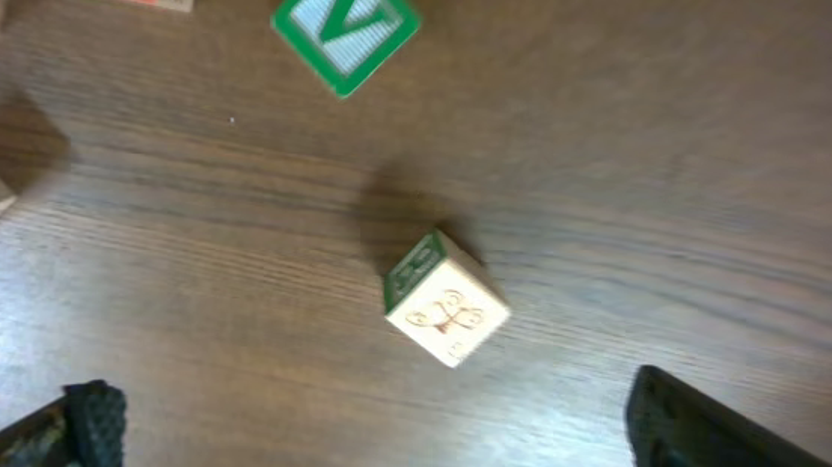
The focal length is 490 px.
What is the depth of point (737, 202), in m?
0.182
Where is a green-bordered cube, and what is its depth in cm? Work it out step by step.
Pixel: (445, 302)
Opposite edges: (402, 260), (483, 341)
Size in the image = √((483 - 402)² + (341 - 260)²) = 115 px
Physical size ≈ 4.0 cm
Distance = focal length · physical size / size in the image = 490 · 4.0 / 115 = 17.0 cm
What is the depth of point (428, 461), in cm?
22.3
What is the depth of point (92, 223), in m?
0.184
